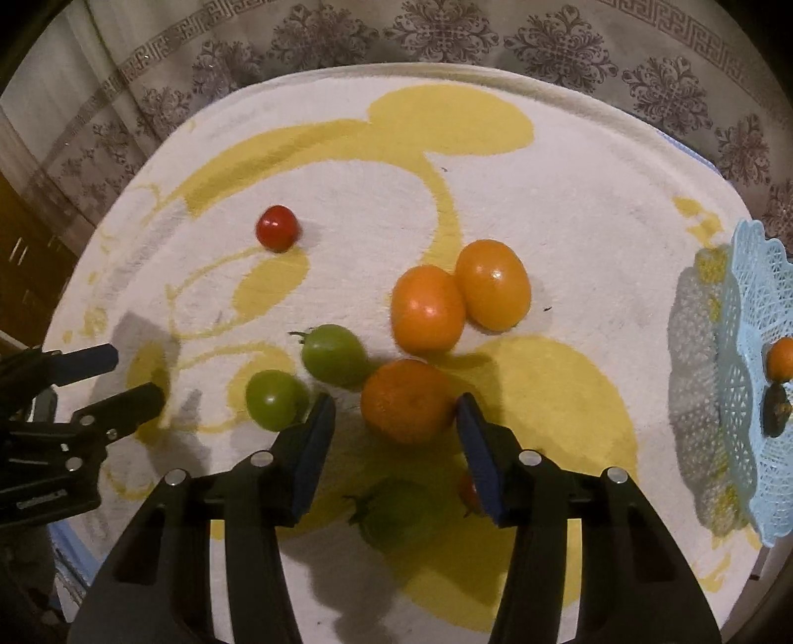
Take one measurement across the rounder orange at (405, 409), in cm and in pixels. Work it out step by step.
Real size: about 3.5 cm
Edge pixels: (392, 441), (426, 362)
Size in pixels = sqrt((426 - 392)^2 + (441 - 362)^2) = 86 px
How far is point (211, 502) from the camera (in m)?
0.062
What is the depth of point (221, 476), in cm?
7.1
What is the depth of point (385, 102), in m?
0.235
